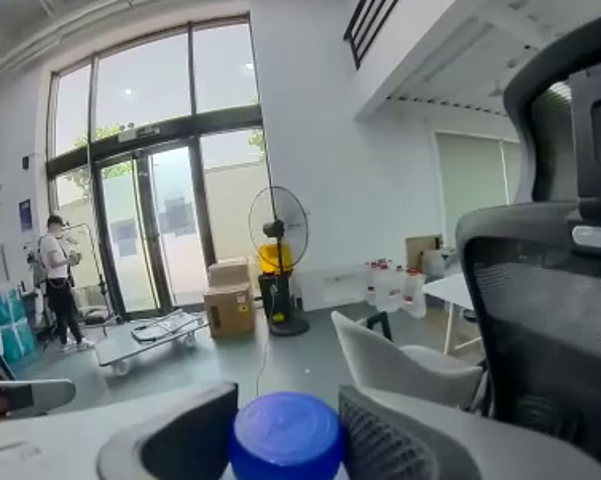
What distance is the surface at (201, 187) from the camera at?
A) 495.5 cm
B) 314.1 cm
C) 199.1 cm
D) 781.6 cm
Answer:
B
